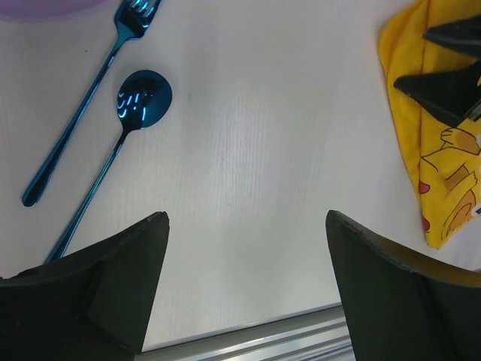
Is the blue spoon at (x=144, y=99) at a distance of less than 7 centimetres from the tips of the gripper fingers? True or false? false
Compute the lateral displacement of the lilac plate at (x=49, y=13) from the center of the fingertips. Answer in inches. 5.6 left
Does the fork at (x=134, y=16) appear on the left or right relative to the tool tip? left
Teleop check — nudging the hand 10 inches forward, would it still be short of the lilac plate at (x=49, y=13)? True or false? false
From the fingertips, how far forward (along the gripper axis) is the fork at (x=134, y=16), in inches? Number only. 6.3
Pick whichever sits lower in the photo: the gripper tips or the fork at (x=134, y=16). the gripper tips
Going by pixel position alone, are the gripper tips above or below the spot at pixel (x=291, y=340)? above
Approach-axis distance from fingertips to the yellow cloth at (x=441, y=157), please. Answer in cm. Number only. 19.9
